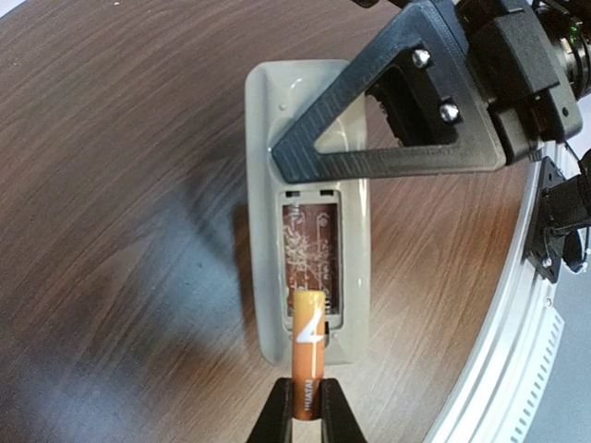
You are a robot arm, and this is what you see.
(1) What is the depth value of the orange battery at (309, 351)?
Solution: The depth is 92 mm.
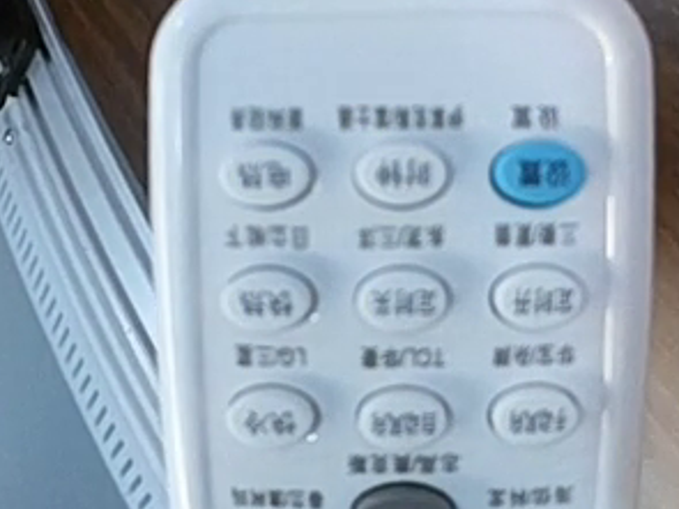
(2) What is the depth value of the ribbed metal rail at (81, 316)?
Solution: The depth is 428 mm.
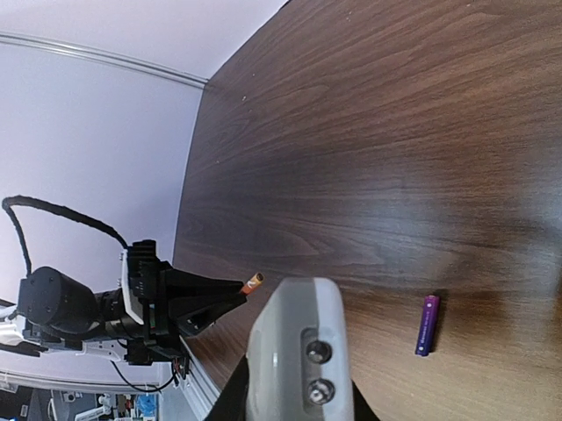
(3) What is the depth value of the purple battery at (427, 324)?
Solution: The depth is 175 mm.
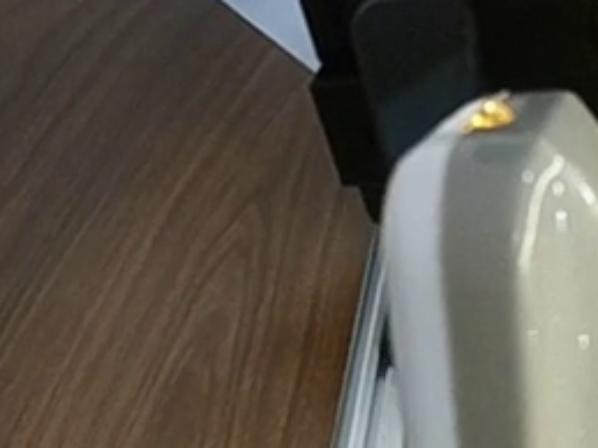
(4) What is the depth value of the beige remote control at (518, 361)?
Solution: The depth is 61 mm.
